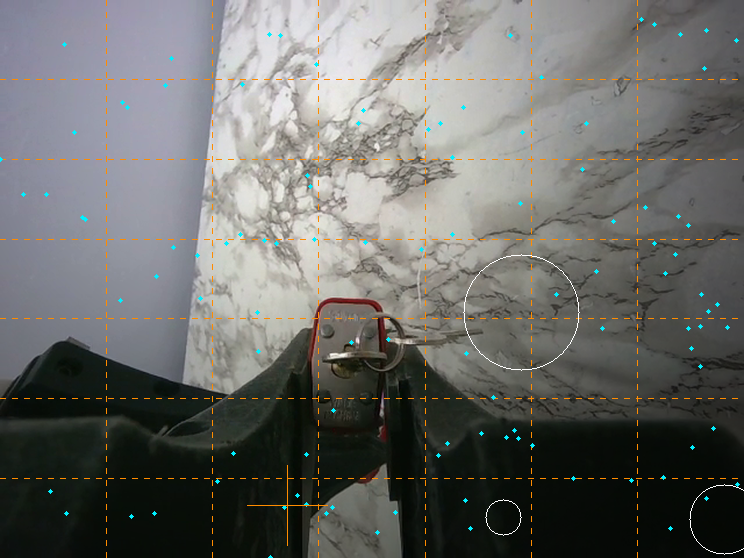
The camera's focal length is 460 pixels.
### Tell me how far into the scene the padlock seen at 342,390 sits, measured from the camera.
11.5 cm.

